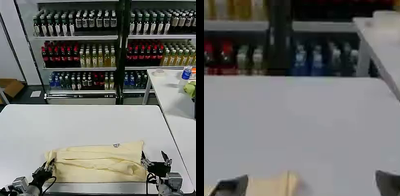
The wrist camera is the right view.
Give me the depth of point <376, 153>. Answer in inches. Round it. ~17 in
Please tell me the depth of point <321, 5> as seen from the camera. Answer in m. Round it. ~1.37 m
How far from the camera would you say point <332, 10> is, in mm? ~1382 mm
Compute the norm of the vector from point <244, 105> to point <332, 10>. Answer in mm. ~948 mm
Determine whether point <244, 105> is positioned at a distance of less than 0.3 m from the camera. no
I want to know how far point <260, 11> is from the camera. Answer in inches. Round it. ~53 in
